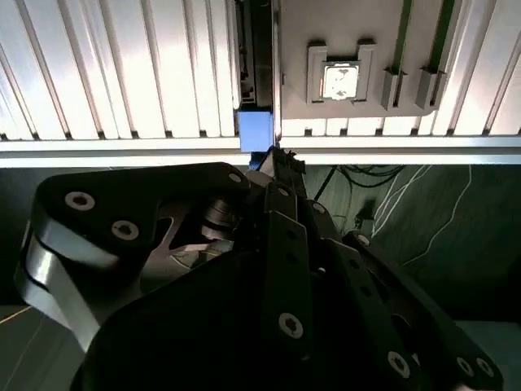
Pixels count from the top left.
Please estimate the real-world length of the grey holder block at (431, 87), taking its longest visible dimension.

0.03 m

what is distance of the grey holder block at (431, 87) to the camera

0.30 m

